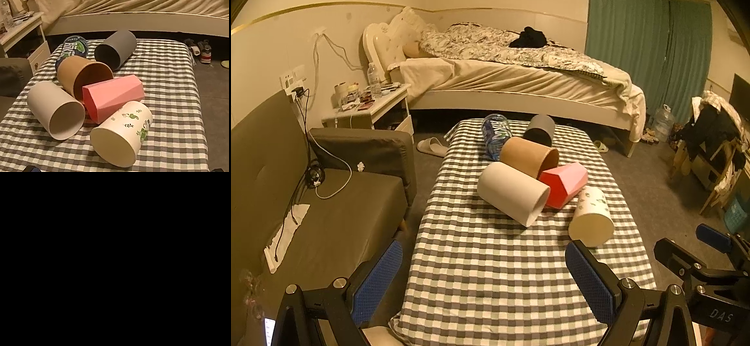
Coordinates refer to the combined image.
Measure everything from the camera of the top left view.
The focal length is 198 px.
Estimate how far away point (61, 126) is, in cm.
32.3
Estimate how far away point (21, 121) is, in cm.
35.5
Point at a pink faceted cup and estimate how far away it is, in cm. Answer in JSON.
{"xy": [113, 99], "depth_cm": 30.7}
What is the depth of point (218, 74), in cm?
126.9
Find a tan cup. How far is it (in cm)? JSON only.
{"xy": [82, 78], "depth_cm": 34.7}
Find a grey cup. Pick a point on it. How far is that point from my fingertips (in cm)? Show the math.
Where the fingertips would meet: at (126, 165), depth ≈ 12.9 cm
Grey cup: at (115, 49), depth ≈ 40.9 cm
Forward = object depth - fingertip depth = 40.9 - 12.9 = 28.0 cm
Right of the fingertips ≈ -2.1 cm
Down from the fingertips ≈ -16.8 cm
Straight-line distance = √(forward² + right² + down²) = √(28.0² + (-2.1)² + (-16.8)²) = 32.7 cm
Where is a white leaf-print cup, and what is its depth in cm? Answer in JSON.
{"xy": [121, 135], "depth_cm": 24.0}
